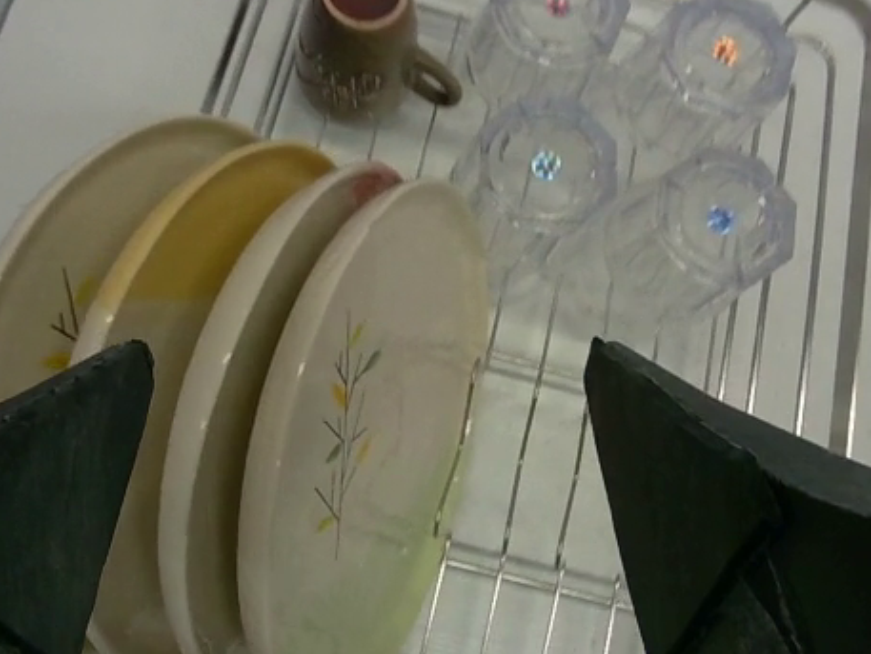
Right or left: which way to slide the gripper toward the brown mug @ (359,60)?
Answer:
Should be left.
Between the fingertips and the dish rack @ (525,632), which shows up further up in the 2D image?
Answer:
The fingertips are further up in the 2D image.
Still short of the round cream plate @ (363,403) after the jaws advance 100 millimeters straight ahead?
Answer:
no
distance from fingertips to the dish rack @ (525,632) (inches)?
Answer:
The gap is 12.0 inches.
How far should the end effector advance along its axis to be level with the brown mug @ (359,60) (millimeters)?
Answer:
Approximately 230 millimeters.
